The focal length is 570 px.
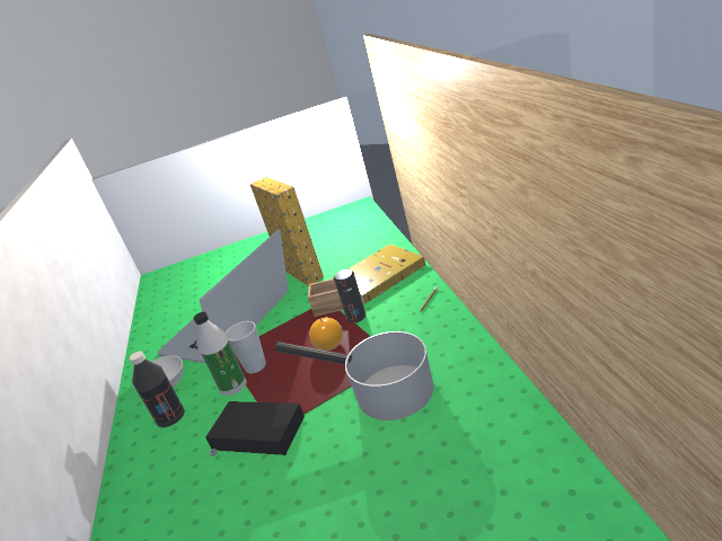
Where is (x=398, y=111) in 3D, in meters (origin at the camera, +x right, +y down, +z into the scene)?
(0.122, -0.517, 1.847)

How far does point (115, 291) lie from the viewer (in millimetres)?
1734

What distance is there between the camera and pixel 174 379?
4.545ft

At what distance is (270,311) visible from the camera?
5.330 feet

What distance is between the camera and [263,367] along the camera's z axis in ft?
4.58

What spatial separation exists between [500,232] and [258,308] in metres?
0.68

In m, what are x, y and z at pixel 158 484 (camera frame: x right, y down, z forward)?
(-0.408, 0.431, 1.150)

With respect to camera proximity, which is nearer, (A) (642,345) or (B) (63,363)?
(A) (642,345)

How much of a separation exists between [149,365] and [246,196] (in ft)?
3.09

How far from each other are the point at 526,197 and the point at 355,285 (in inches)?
18.65

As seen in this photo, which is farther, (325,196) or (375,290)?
(325,196)

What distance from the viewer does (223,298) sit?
140.9 centimetres

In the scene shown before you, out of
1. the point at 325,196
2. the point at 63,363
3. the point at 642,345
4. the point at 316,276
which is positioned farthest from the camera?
the point at 325,196

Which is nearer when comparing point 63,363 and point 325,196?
point 63,363

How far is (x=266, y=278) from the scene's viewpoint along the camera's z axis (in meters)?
1.57

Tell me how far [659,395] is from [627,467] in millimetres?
282

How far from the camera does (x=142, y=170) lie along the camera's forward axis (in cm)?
192.9

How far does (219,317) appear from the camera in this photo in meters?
1.41

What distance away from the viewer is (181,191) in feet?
6.53

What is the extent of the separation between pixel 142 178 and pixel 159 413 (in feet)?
3.15

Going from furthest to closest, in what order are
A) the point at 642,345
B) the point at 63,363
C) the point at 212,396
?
the point at 212,396 → the point at 63,363 → the point at 642,345

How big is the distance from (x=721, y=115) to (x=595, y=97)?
216 mm

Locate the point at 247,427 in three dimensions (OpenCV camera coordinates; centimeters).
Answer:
(-23.2, 32.2, 116.8)
